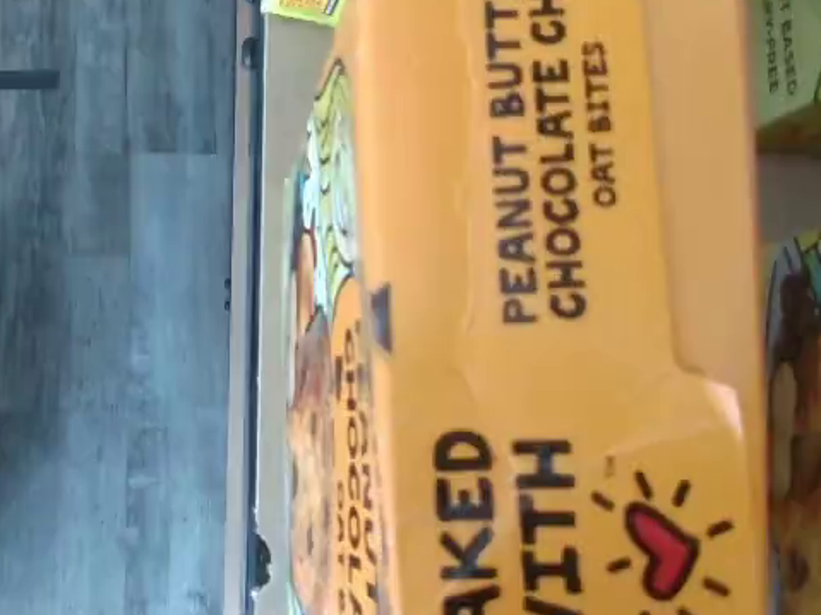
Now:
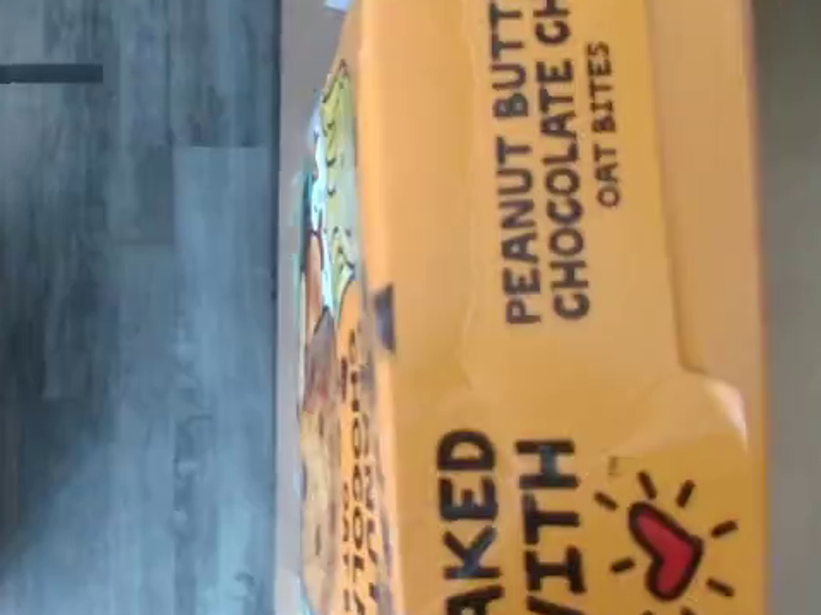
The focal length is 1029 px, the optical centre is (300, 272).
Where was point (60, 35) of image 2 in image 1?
[17, 41]
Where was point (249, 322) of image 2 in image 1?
[205, 333]
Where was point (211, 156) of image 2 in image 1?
[169, 163]
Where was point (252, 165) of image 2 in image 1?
[211, 171]
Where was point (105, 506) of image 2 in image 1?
[54, 521]
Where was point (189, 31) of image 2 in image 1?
[147, 37]
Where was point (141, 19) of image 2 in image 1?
[98, 25]
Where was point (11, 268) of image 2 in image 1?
out of view
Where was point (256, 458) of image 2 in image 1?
[210, 472]
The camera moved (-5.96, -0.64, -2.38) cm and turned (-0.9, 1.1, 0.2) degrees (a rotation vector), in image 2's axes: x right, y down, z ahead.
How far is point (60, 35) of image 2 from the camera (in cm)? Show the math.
In image 1: (17, 41)
Lens distortion: small
With the camera's turn undone = (17, 41) rotated by (0.9, -1.1, -0.2) degrees = (-6, 24)
Shift in x = -6 − 60 = -66 px
Pixels from centre = -6 − 300 = -306 px
Depth = (focal length × move right − pixels from centre × move ahead) ÷ shift = (1029 × (-5.96) − (-306) × (-2.38)) ÷ (-66) = (-6132.84 − 728.28) ÷ (-66) = -6861.12 ÷ (-66) = 104.0 cm
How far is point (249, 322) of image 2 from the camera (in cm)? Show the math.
In image 1: (205, 333)
Lens distortion: small
With the camera's turn undone = (205, 333) rotated by (0.9, -1.1, -0.2) degrees = (185, 317)
Shift in x = 185 − 249 = -64 px
Pixels from centre = 185 − 300 = -115 px
Depth = (focal length × move right − pixels from centre × move ahead) ÷ shift = (1029 × (-5.96) − (-115) × (-2.38)) ÷ (-64) = (-6132.84 − 273.7) ÷ (-64) = -6406.54 ÷ (-64) = 100.1 cm
